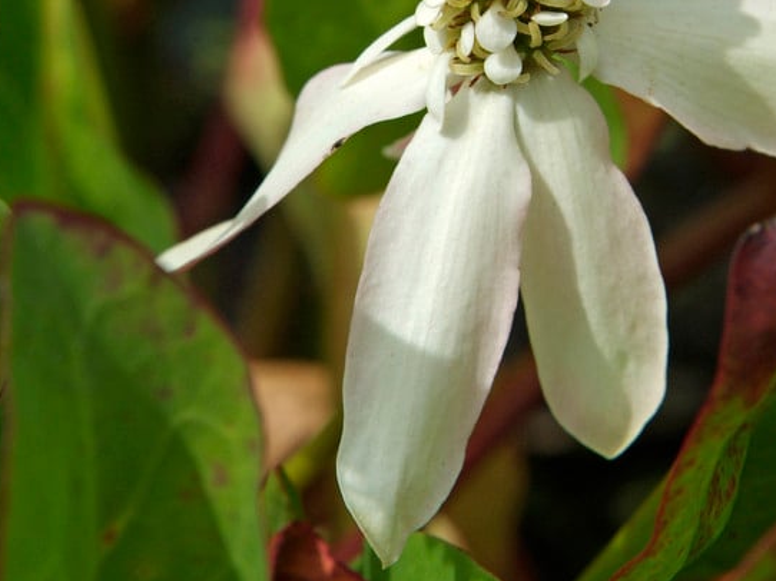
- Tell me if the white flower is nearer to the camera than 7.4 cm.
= No
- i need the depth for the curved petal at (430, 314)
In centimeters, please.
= 15.1
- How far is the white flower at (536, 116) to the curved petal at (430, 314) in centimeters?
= 1.6
